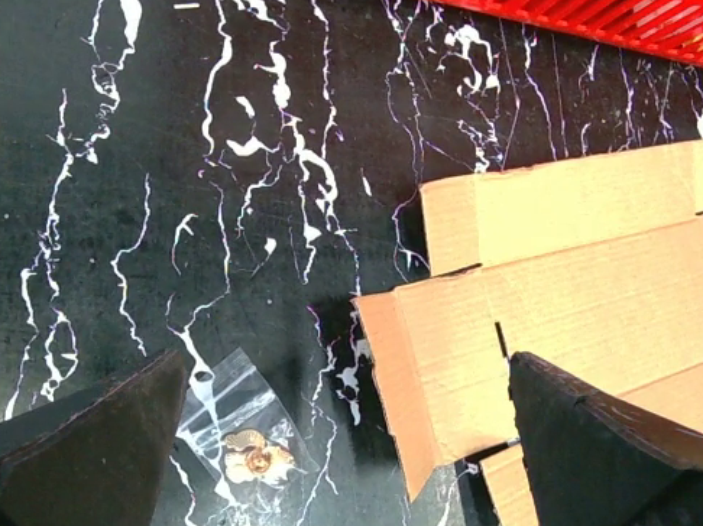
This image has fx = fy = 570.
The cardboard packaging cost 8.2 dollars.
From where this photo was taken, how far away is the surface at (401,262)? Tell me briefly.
284 mm or so.
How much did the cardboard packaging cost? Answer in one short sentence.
It cost 8.2 dollars.
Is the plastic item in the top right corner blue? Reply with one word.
No
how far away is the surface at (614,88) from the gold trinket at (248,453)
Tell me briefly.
roughly 315 mm
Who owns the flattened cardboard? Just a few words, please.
Can't tell from the photo.
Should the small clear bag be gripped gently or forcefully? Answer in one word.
Gently
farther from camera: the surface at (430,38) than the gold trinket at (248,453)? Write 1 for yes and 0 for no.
1
